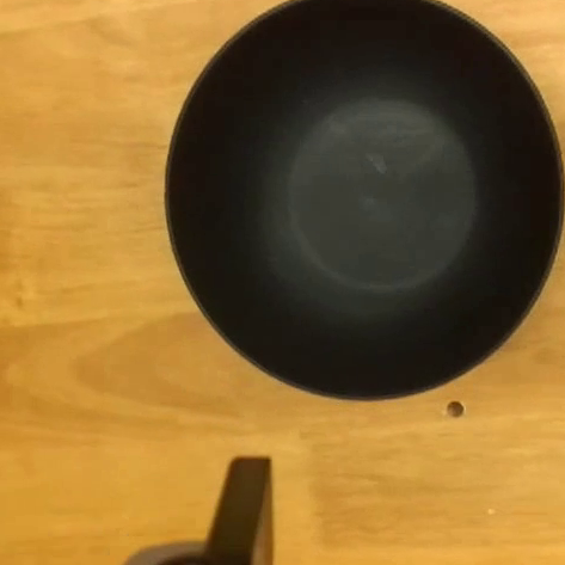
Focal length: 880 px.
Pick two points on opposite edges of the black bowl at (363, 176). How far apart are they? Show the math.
Physical size ≈ 17.5 cm
Opposite edges: (166, 193), (563, 193)
Size in pixels = 563 − 166 = 397 px
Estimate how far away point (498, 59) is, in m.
0.364
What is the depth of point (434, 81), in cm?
41.7
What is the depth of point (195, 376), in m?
0.502
